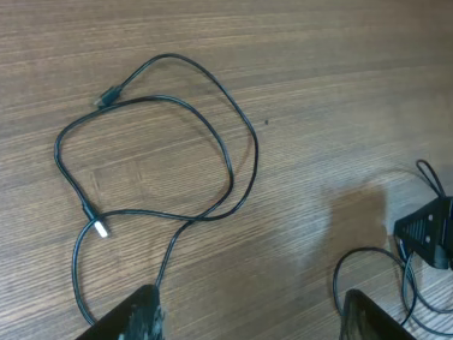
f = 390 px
tool tip to the connector at pixel column 109, row 95, distance please
(A) 30.4 centimeters
(B) 15.3 centimeters
=> A
